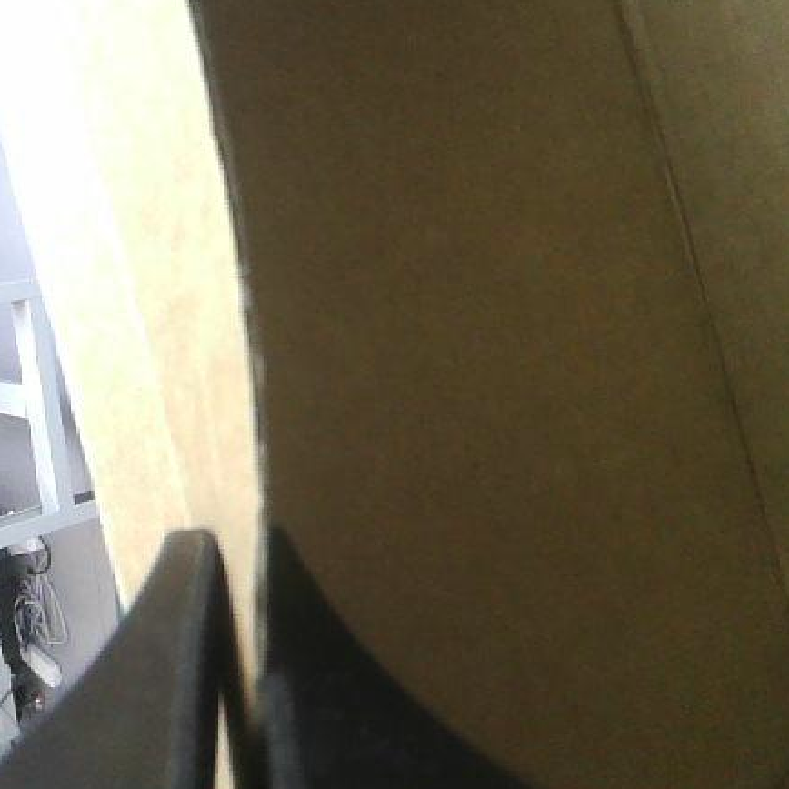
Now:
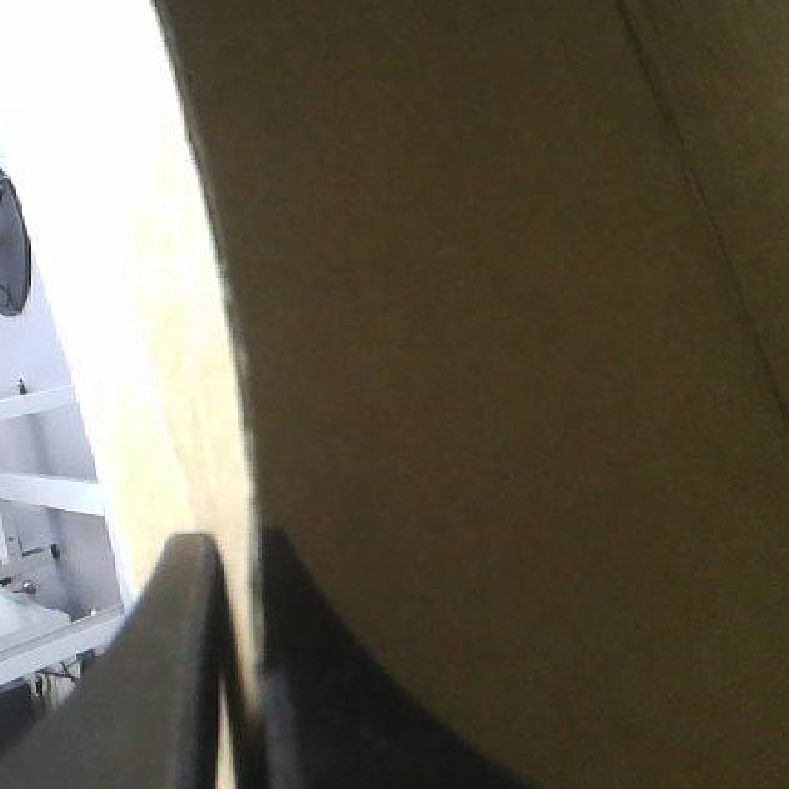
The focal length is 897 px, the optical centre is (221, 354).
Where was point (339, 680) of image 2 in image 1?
on the gripper
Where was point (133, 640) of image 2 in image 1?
on the gripper
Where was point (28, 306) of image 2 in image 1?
out of view
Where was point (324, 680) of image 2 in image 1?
on the gripper
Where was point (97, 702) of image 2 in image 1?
on the gripper
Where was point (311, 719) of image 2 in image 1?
on the gripper
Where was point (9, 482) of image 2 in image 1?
out of view
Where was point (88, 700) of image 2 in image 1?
on the gripper
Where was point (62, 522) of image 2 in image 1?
out of view
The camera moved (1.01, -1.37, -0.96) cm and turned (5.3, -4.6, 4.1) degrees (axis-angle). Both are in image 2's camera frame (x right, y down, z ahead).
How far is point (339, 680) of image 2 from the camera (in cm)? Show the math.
Match in image 1: it moves with the camera, so can't triangulate
Estimated depth ~ 7.9 cm
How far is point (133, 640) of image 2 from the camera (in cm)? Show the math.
Match in image 1: it moves with the camera, so can't triangulate
Estimated depth ~ 8.8 cm
